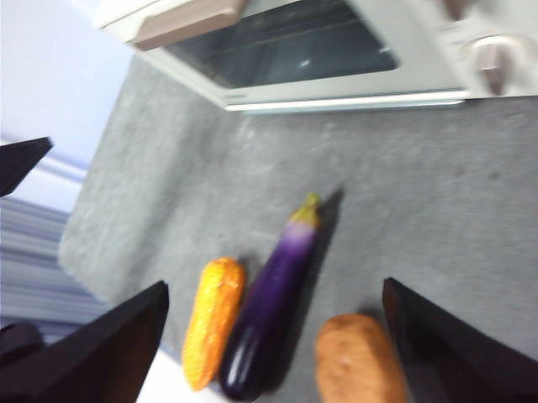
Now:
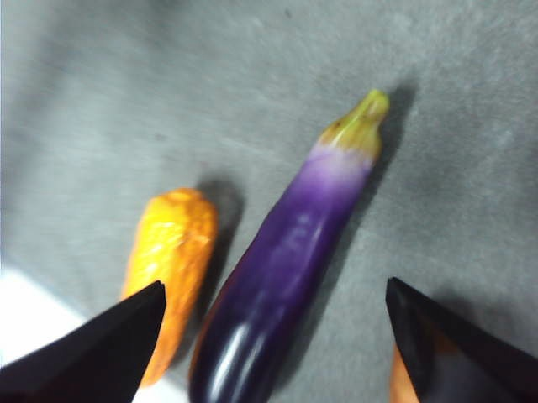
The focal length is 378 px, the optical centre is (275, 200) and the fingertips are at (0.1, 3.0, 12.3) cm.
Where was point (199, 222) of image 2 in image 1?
[231, 274]
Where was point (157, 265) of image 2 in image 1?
[206, 301]
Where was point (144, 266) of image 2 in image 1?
[200, 303]
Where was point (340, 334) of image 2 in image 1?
[311, 343]
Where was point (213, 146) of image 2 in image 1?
[246, 236]
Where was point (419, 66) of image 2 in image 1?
[344, 180]
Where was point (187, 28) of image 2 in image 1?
[236, 175]
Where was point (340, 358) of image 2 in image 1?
[311, 359]
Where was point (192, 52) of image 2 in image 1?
[238, 187]
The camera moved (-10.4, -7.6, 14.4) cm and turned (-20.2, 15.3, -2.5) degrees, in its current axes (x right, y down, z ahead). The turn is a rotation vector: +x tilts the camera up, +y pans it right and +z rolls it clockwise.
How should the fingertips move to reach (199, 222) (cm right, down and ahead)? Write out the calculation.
In image 1: (231, 274)
Lens distortion: small
With the camera's turn undone = (231, 274) rotated by (20.2, -15.3, 2.5) degrees = (122, 134)
Shift in y = 134 - 222 = -88 px
Pixels from centre = 134 - 200 = -66 px
Depth = (focal length * move down - pixels from centre * move ahead) / shift = (378 * (-7.6) - (-66) * 14.4) / (-88) = (-2872.8 - (-950.4)) / (-88) = -1922.4 / (-88) = 21.8 cm
Right of the camera = (x - centre x) * depth / focal length = (199 - 275) * 21.8 / 378 = -4.4 cm
Down from the camera = (y - centre y) * depth / focal length = (222 - 200) * 21.8 / 378 = 1.3 cm
Offset = (right, down, depth) - fingertips = (-4.4, 1.3, 21.8) - (0.1, 3.0, 12.3) = (-4.5, -1.7, 9.5) cm
Would the fingertips close on that exact spot? no
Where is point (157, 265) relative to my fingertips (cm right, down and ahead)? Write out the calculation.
In image 1: (206, 301)
Lens distortion: small
With the camera's turn undone = (206, 301) rotated by (20.2, -15.3, 2.5) degrees = (95, 162)
Shift in y = 162 - 265 = -103 px
Pixels from centre = 162 - 200 = -38 px
Depth = (focal length * move down - pixels from centre * move ahead) / shift = (378 * (-7.6) - (-38) * 14.4) / (-103) = (-2872.8 - (-547.2)) / (-103) = -2325.6 / (-103) = 22.6 cm
Right of the camera = (x - centre x) * depth / focal length = (157 - 275) * 22.6 / 378 = -7.1 cm
Down from the camera = (y - centre y) * depth / focal length = (265 - 200) * 22.6 / 378 = 3.9 cm
Offset = (right, down, depth) - fingertips = (-7.1, 3.9, 22.6) - (0.1, 3.0, 12.3) = (-7.2, 0.9, 10.3) cm
Would the fingertips close on that exact spot? no
